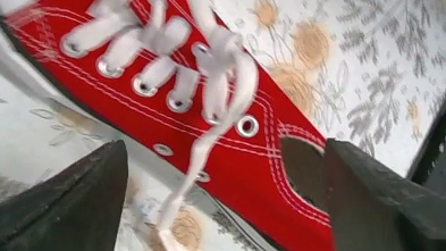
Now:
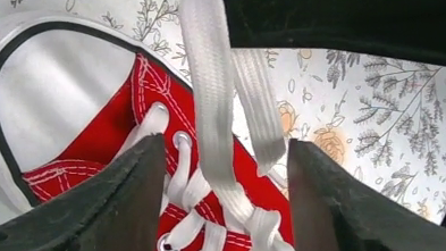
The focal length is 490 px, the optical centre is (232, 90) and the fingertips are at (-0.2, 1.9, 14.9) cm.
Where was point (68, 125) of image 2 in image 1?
out of view
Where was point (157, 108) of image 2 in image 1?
out of view
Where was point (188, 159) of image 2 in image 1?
[162, 12]
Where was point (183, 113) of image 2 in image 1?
out of view
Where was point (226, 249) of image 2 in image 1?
[199, 89]
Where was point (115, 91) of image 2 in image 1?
out of view
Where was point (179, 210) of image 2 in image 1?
[153, 54]
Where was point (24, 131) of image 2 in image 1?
out of view
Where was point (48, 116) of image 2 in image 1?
out of view
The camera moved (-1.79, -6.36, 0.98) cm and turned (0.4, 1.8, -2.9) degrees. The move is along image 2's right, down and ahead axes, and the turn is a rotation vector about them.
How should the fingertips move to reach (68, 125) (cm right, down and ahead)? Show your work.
In image 1: out of view, so can't triangulate
Estimated depth ~ 18.5 cm
Right of the camera = (x - centre x) * depth / focal length = (68 - 232) * 18.5 / 490 = -6.2 cm
Down from the camera = (y - centre y) * depth / focal length = (125 - 90) * 18.5 / 490 = 1.3 cm
Offset = (right, down, depth) - fingertips = (-6.2, 1.3, 18.5) - (-0.2, 1.9, 14.9) = (-6.0, -0.6, 3.6) cm
Between the fingers? no
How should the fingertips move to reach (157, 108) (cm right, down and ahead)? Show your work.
In image 1: out of view, so can't triangulate
Estimated depth ~ 20.5 cm
Right of the camera = (x - centre x) * depth / focal length = (157 - 232) * 20.5 / 490 = -3.1 cm
Down from the camera = (y - centre y) * depth / focal length = (108 - 90) * 20.5 / 490 = 0.8 cm
Offset = (right, down, depth) - fingertips = (-3.1, 0.8, 20.5) - (-0.2, 1.9, 14.9) = (-2.9, -1.1, 5.6) cm
Between the fingers? no
